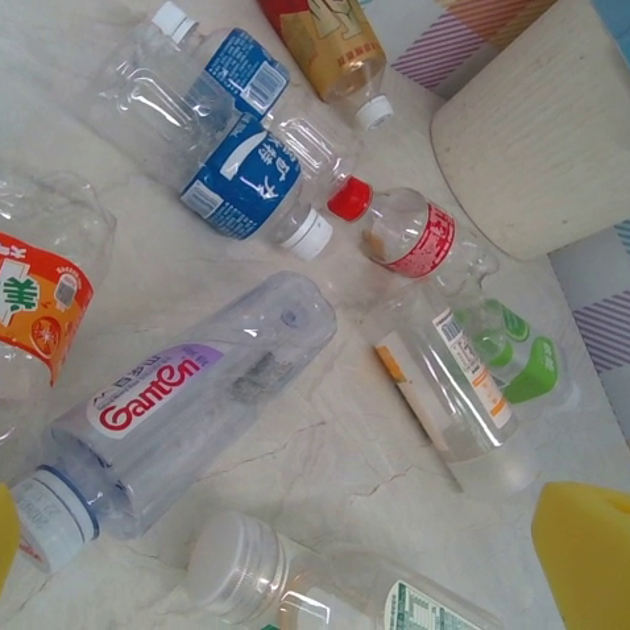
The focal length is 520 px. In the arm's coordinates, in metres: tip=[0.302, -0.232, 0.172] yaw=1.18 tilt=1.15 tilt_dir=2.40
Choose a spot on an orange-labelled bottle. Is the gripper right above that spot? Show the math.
Orange-labelled bottle: at (1, 301)
Spot straight below the gripper: (54, 573)
Gap right in the picture ≈ -0.043 m
Gap up in the picture ≈ 0.076 m
Picture right, in the arm's axes = (cos(yaw), sin(yaw)) = (cos(1.18), sin(1.18)) = (0.381, 0.925)
Picture up, in the arm's axes = (-sin(yaw), cos(yaw)) = (-0.925, 0.381)
Move = gap right × picture right + gap up × picture up = -0.043 × (0.381, 0.925) + 0.076 × (-0.925, 0.381) = (-0.087, -0.011) m
New position = tip + move = (0.302, -0.232) + (-0.087, -0.011) = (0.215, -0.243) m
Distance to move = √((-0.087)² + (-0.011)²) = 0.088 m
Lined up (within 0.02 m)? 0.088 ≥ 0.02, so no
